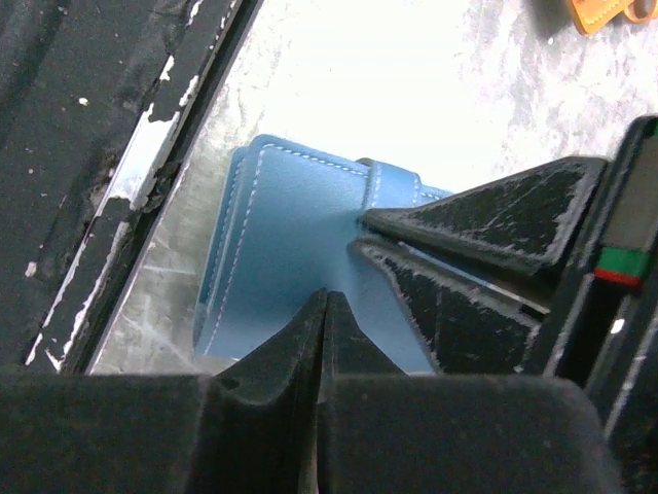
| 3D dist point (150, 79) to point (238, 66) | 2.9 cm |
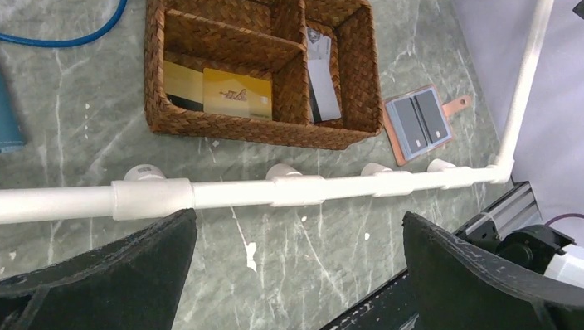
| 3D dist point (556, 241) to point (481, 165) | 22.2 cm |
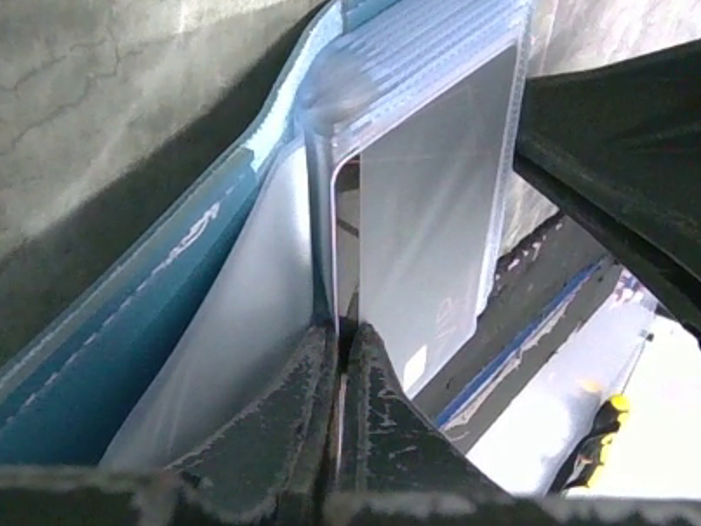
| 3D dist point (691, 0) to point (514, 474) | 34.1 cm |
